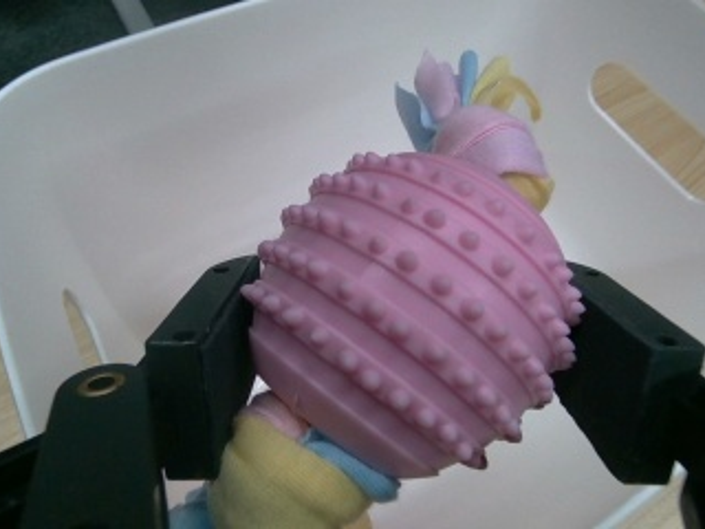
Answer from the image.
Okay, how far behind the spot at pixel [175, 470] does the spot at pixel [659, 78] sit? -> Measured from the camera, the spot at pixel [659, 78] sits behind the spot at pixel [175, 470] by 13.6 cm.
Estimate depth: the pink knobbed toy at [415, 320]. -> The distance between the camera and the pink knobbed toy at [415, 320] comes out to 6.8 cm.
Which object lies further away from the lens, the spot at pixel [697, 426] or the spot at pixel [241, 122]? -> Of the spot at pixel [697, 426] and the spot at pixel [241, 122], the more distant from the viewpoint is the spot at pixel [241, 122].
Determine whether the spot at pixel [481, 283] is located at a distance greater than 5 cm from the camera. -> yep
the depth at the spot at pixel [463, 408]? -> Along the camera's viewing axis, the spot at pixel [463, 408] is 7.0 cm out.
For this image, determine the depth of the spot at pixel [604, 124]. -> The spot at pixel [604, 124] has a depth from the camera of 24.0 cm.
